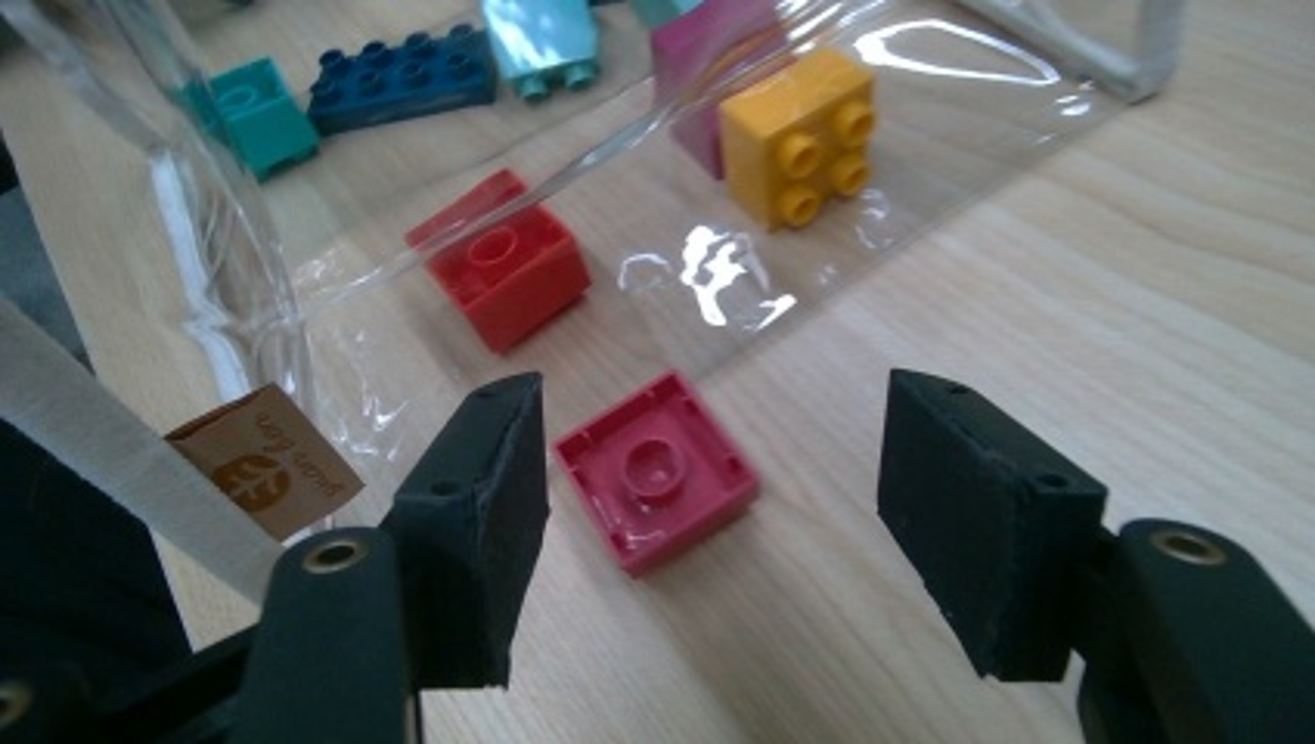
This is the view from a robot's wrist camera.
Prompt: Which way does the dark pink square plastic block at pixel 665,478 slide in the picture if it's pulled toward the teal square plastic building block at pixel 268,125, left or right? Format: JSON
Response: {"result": "left"}

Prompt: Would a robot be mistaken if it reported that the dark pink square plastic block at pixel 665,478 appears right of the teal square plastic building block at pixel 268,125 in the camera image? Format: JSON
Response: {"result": "no"}

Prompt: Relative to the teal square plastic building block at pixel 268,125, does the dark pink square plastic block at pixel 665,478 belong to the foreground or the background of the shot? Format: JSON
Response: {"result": "the foreground"}

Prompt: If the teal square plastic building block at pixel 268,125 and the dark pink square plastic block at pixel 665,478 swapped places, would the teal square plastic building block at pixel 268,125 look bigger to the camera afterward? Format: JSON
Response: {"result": "yes"}

